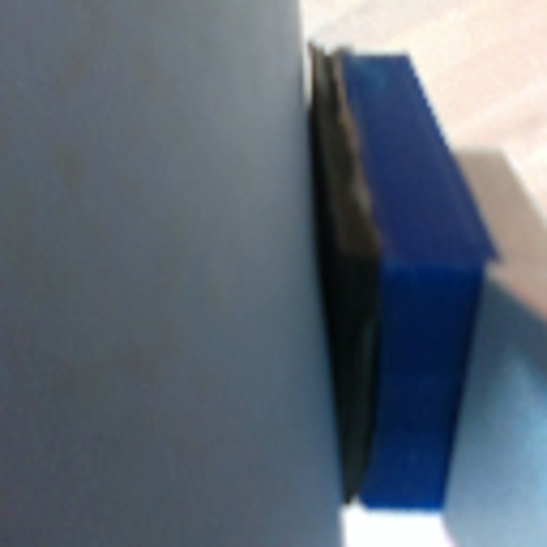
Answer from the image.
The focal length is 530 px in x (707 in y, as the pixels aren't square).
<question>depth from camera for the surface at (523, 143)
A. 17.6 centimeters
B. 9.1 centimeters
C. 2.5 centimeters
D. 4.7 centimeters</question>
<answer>A.</answer>
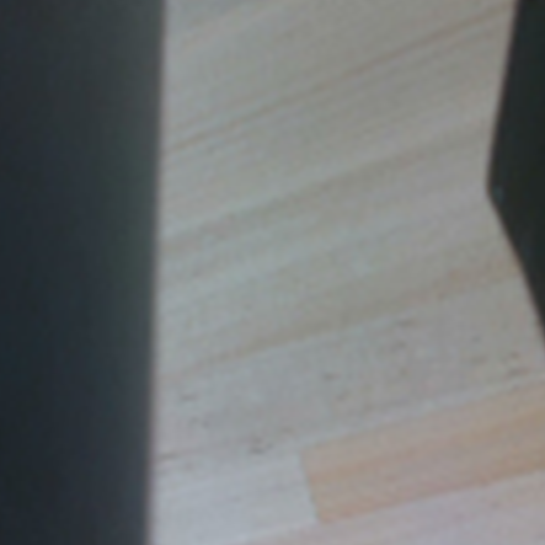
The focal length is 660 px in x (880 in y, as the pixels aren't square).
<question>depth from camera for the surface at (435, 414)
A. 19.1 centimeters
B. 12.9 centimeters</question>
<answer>A.</answer>
